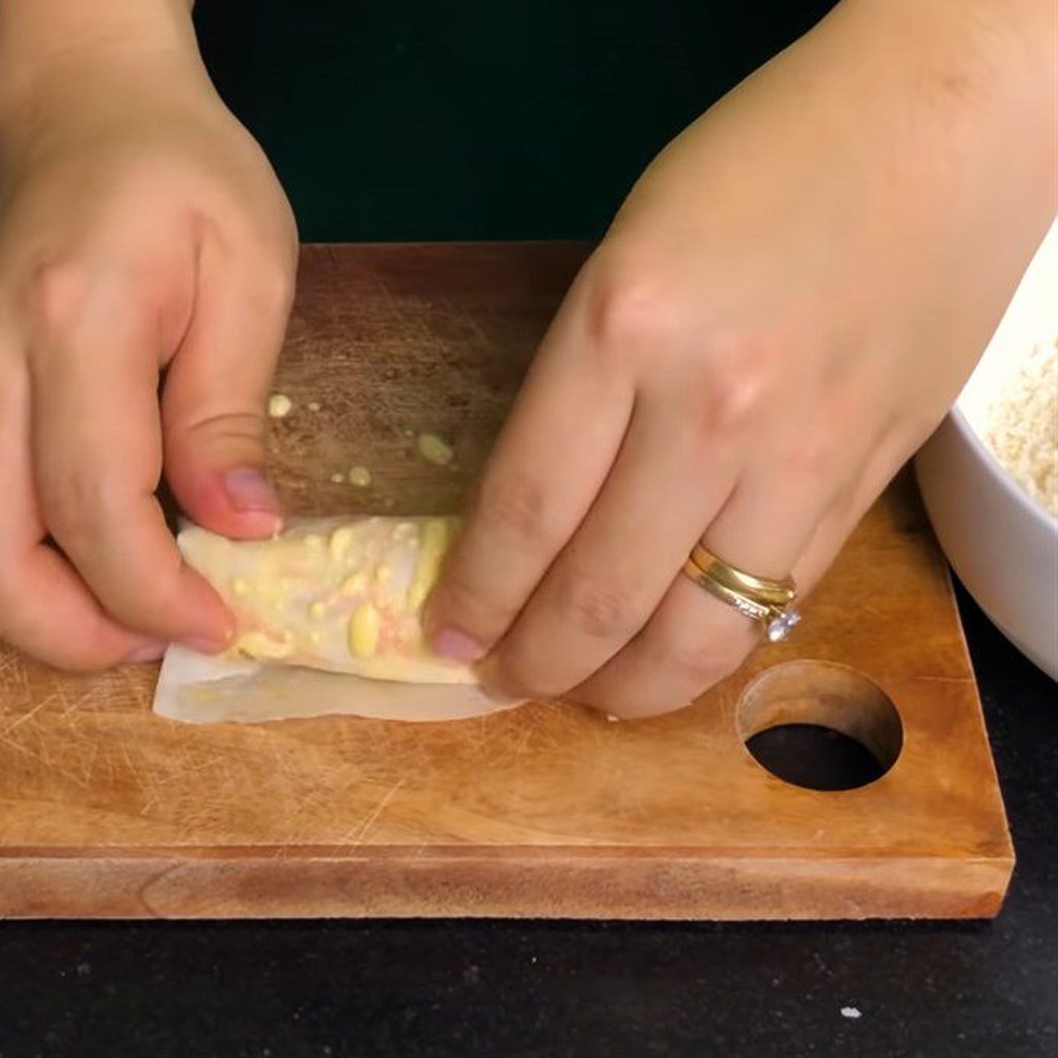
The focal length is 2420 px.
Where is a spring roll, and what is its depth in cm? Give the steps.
Position in the image: (333, 594)
Edge pixels: (188, 563), (469, 668)
Span in the image = sqrt((469 - 188)^2 + (668 - 563)^2) = 300 px
Actual span ≈ 5.2 cm
Distance from the camera = focal length * actual span / span in the image = 2420 * 5.2 / 300 = 41.9 cm
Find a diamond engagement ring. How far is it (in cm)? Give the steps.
Position in the image: (747, 593)
Edge pixels: (688, 557), (798, 622)
Span in the image = sqrt((798 - 688)^2 + (622 - 557)^2) = 128 px
Actual span ≈ 1.9 cm
Distance from the camera = focal length * actual span / span in the image = 2420 * 1.9 / 128 = 35.9 cm
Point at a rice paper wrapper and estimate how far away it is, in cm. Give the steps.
Position in the image: (299, 694)
Edge pixels: (158, 685), (518, 704)
Span in the image = sqrt((518 - 158)^2 + (704 - 685)^2) = 361 px
Actual span ≈ 6.1 cm
Distance from the camera = focal length * actual span / span in the image = 2420 * 6.1 / 361 = 40.9 cm
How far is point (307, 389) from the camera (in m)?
0.461
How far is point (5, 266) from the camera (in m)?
0.390
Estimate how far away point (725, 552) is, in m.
0.366
